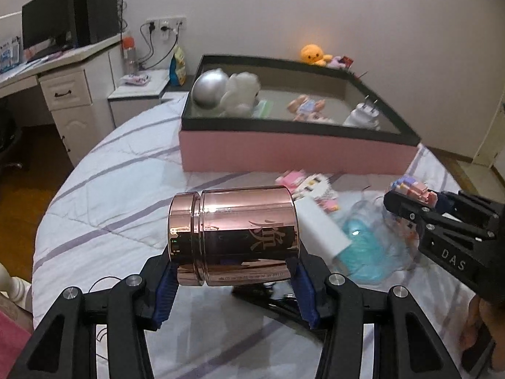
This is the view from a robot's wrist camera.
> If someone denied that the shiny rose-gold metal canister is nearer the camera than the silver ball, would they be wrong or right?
Wrong.
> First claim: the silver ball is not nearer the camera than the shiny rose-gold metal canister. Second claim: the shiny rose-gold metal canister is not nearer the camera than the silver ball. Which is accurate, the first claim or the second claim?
The first claim.
